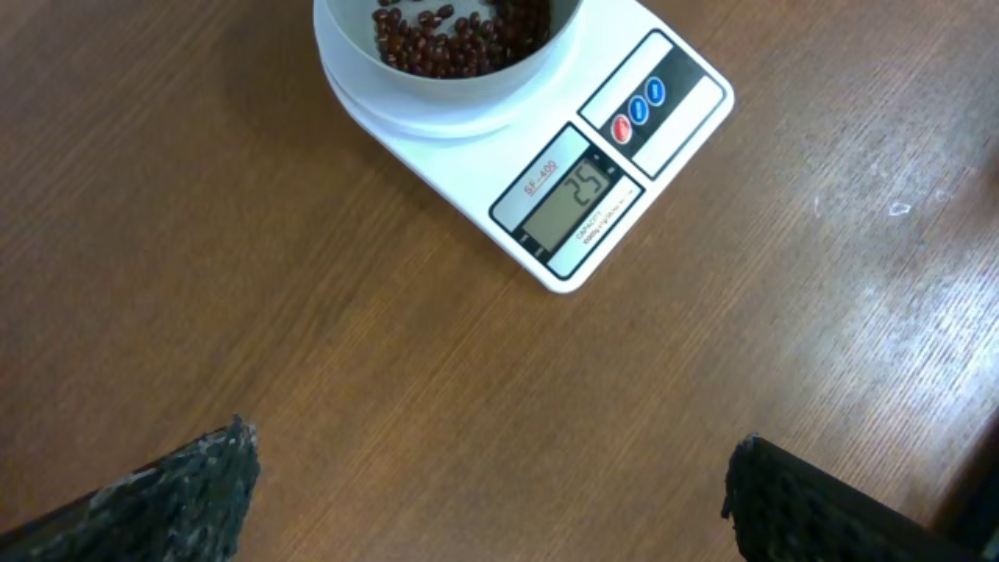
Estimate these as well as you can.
what's the in-plane offset to the scale at pixel <553, 161> from the tool tip's line
(in centimetres) Answer: 2.9 right, 1.1 up
How far forward along the gripper's pointing direction does the scale at pixel <553, 161> sit relative to the gripper's fingertips (centimetres)? Leave out the unit. Answer: 20.2
